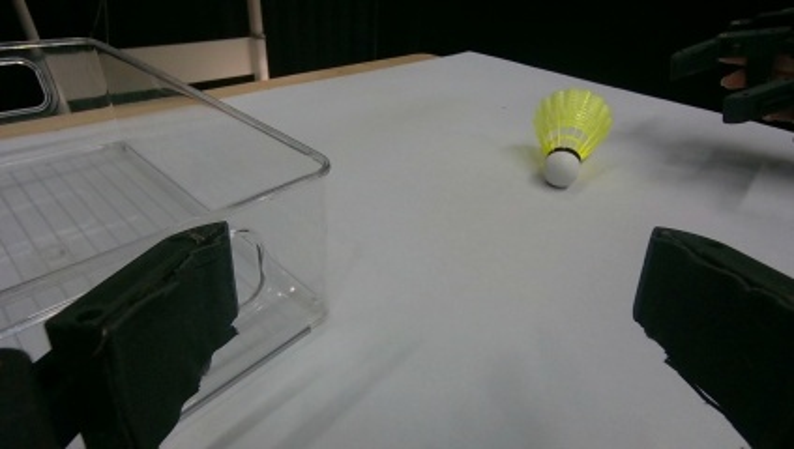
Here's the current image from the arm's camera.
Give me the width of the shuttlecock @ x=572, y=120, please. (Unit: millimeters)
56 mm.

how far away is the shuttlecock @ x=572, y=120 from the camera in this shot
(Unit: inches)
12.7 in.

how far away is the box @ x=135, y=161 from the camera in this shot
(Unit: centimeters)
29.7 cm.

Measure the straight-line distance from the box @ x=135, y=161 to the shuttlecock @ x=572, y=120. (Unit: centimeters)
33.6 cm.

